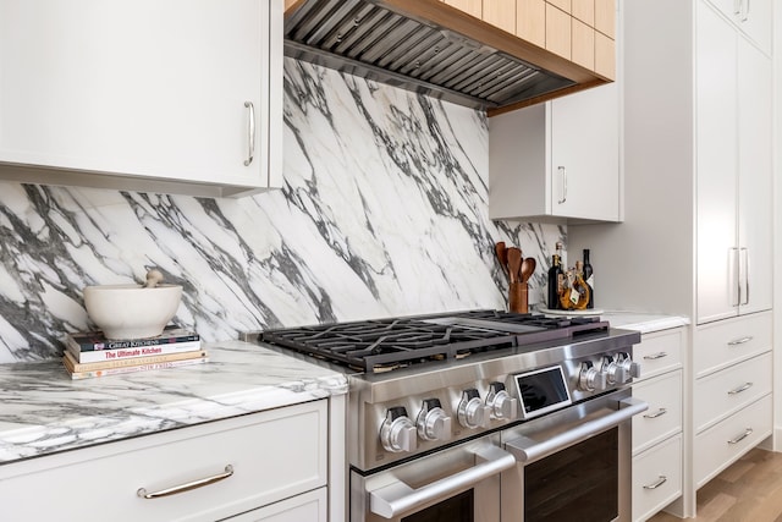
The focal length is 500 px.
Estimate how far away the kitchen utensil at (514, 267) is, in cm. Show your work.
Edges: (514, 246), (516, 282)
Real size ≈ 16.1 cm
Size in pixels = √((516 − 514)² + (282 − 246)²) = 36 px
Distance = focal length × real size ÷ size in pixels = 500 × 16.1 ÷ 36 = 223.6 cm
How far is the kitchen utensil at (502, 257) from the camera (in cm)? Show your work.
Edges: (503, 241), (505, 276)
Real size ≈ 16.1 cm
Size in pixels = √((505 − 503)² + (276 − 241)²) = 35 px
Distance = focal length × real size ÷ size in pixels = 500 × 16.1 ÷ 35 = 230.0 cm
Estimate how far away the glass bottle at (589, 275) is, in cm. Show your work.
Edges: (585, 248), (592, 308)
Real size ≈ 30.1 cm
Size in pixels = √((592 − 585)² + (308 − 248)²) = 60 px
Distance = focal length × real size ÷ size in pixels = 500 × 30.1 ÷ 60 = 250.8 cm
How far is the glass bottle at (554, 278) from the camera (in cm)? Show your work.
Edges: (556, 254), (555, 309)
Real size ≈ 26.4 cm
Size in pixels = √((556 − 555)² + (309 − 254)²) = 55 px
Distance = focal length × real size ÷ size in pixels = 500 × 26.4 ÷ 55 = 240.0 cm
